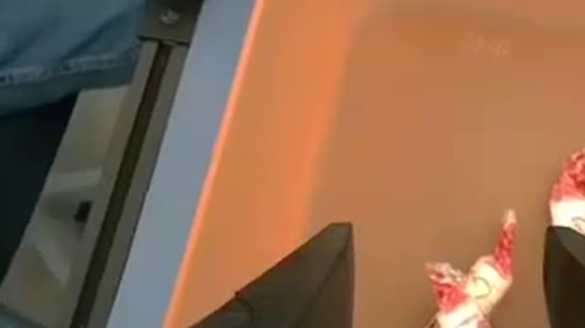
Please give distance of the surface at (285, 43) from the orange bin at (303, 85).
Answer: 2.1 cm.
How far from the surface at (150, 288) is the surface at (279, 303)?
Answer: 14.9 cm.
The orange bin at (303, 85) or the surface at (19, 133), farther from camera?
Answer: The surface at (19, 133).
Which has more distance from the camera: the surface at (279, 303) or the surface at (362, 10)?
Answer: The surface at (362, 10).
